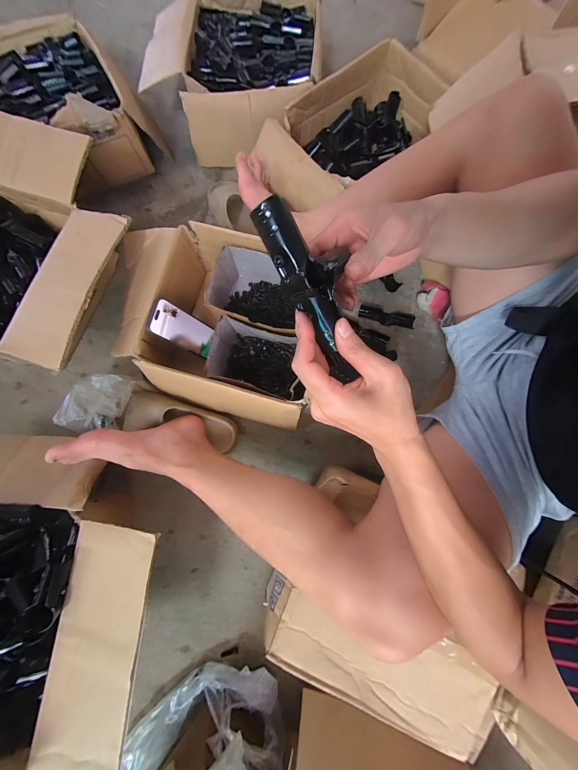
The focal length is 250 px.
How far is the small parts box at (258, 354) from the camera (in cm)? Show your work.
Opposite edges: (208, 355), (299, 383)
Real size parallel to the image plane ≈ 19.5 cm
Size in the image = sqrt((299 - 208)^2 + (383 - 355)^2) = 95 px
Depth = focal length * real size / size in the image = 250 * 19.5 / 95 = 51.3 cm
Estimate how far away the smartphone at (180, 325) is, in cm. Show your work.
Opposite edges: (152, 313), (211, 343)
Real size parallel to the image plane ≈ 13.3 cm
Size in the image = sqrt((211 - 152)^2 + (343 - 313)^2) = 66 px
Depth = focal length * real size / size in the image = 250 * 13.3 / 66 = 50.4 cm
